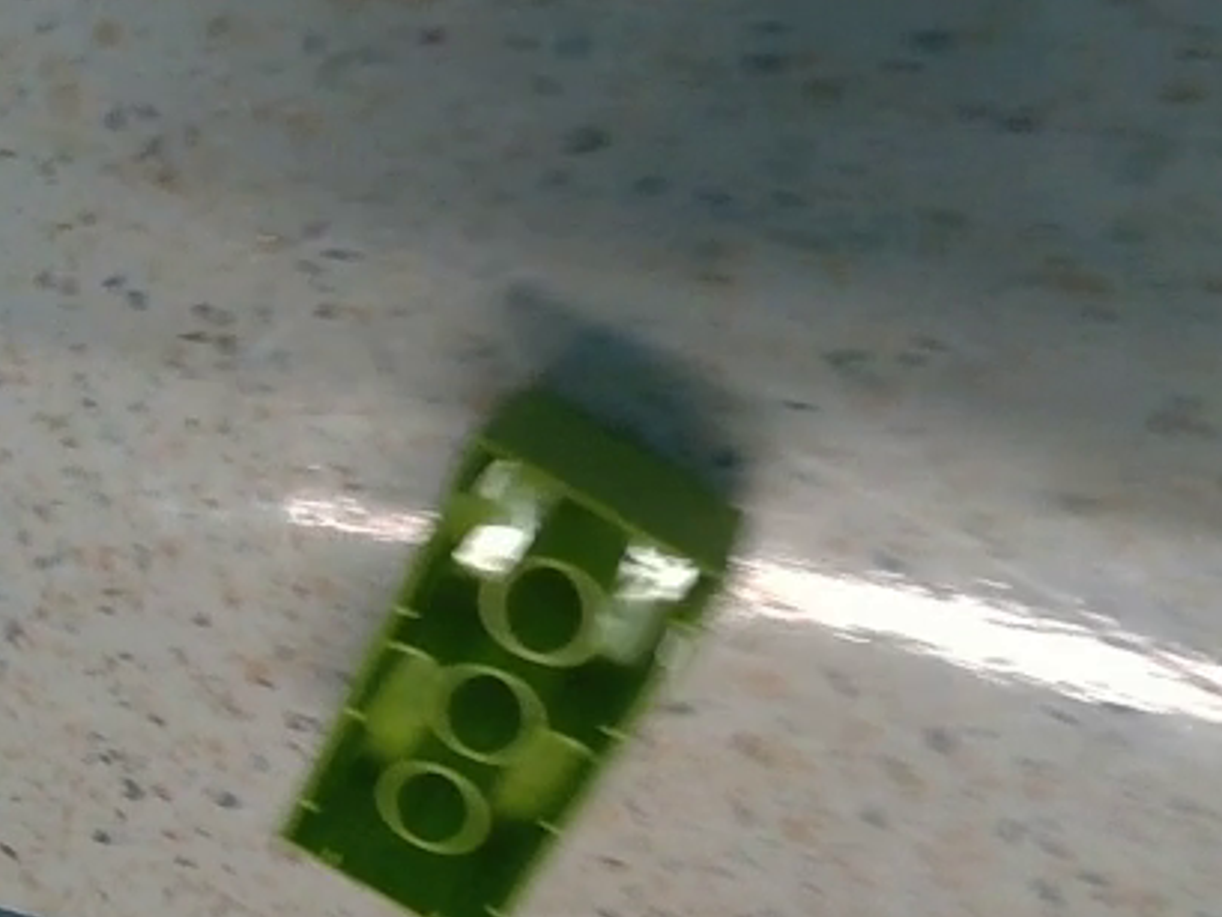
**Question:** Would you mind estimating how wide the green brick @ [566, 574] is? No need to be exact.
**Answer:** It's about 3 centimetres across.

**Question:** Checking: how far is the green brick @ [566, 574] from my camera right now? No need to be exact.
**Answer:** Roughly 13 centimetres.

